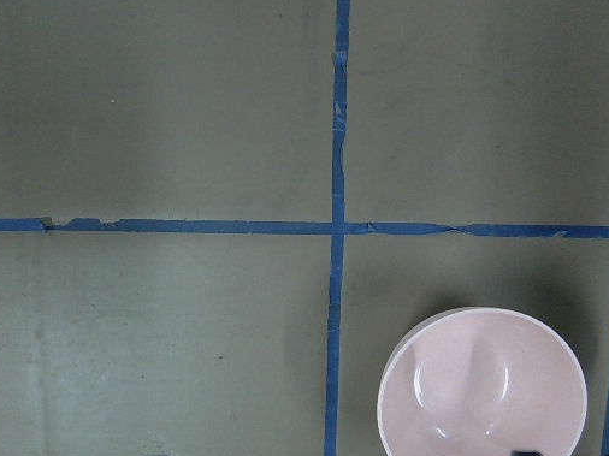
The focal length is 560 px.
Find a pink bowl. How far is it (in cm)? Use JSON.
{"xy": [482, 383], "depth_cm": 46.0}
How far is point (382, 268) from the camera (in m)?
0.448
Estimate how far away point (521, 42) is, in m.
0.419
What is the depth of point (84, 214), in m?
0.441
